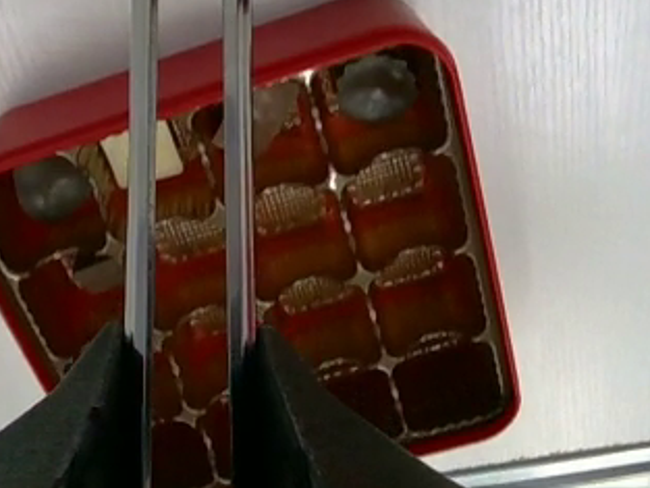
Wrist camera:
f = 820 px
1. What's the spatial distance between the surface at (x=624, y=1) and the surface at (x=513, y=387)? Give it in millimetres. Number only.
157
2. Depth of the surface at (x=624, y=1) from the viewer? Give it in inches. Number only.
13.0
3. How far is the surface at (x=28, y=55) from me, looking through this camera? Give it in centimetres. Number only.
30.7
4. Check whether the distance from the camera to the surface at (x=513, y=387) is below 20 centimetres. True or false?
False
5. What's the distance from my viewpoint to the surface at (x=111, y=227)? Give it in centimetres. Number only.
31.2
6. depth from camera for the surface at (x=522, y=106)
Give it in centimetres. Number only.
34.7
